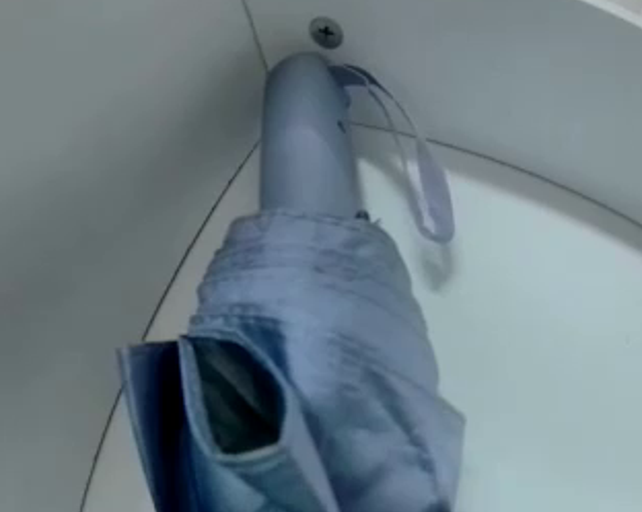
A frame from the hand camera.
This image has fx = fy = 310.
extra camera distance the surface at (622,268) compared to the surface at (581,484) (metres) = 0.04
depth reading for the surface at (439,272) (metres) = 0.12
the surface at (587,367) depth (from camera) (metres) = 0.09
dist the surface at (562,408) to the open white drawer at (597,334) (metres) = 0.03
